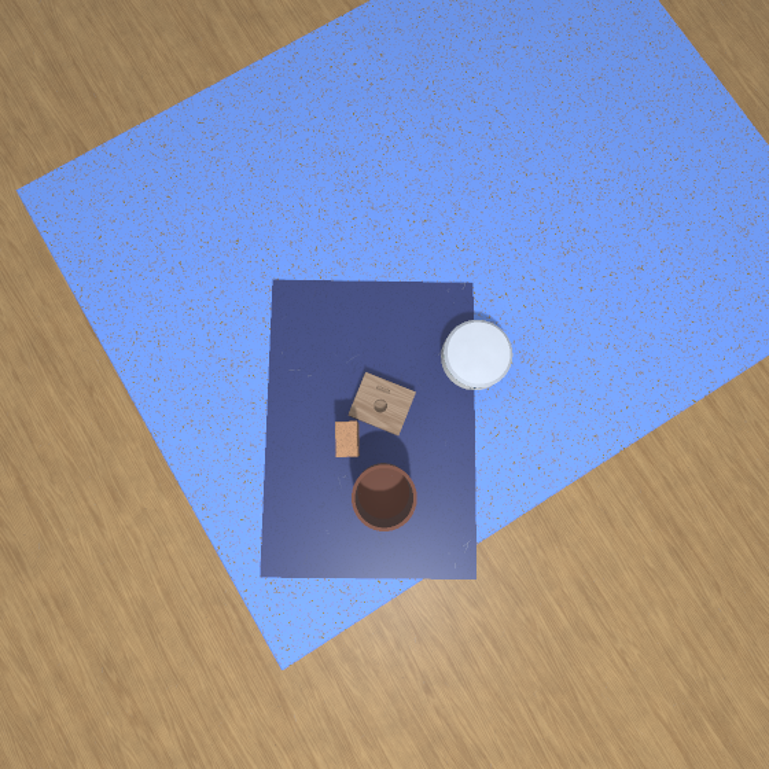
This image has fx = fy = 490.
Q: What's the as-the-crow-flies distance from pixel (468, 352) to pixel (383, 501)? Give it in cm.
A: about 21.1 centimeters
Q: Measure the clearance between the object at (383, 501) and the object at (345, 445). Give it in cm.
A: about 1.8 centimeters
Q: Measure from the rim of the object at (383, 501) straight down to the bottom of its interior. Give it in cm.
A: about 7.0 centimeters
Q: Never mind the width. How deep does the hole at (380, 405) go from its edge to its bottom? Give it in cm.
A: about 1.2 centimeters
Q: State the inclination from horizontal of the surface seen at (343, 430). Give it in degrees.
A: about 0 deg
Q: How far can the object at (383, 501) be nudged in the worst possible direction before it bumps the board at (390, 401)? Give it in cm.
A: about 3.6 centimeters
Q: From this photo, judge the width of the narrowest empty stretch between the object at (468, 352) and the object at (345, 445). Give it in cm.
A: about 12.8 centimeters
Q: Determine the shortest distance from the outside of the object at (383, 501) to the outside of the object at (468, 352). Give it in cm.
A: about 12.7 centimeters
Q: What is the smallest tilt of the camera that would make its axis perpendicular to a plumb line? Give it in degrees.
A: about 83 deg
